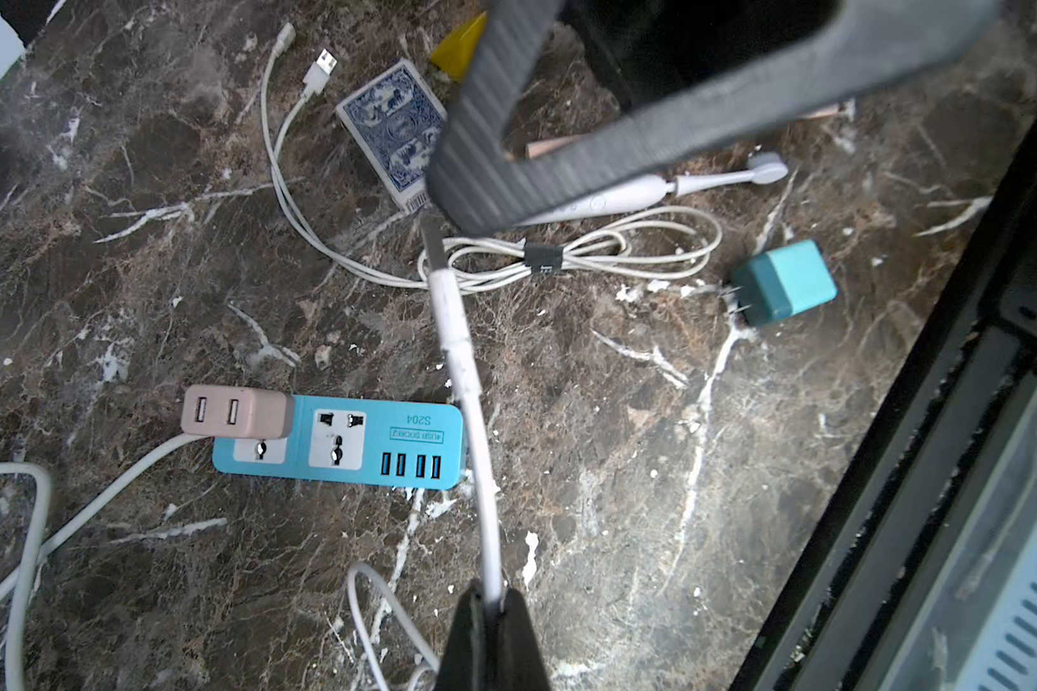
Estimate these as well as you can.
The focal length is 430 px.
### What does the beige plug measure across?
25 millimetres

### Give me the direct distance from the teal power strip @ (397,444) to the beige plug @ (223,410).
95 millimetres

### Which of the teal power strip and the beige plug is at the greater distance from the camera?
The teal power strip

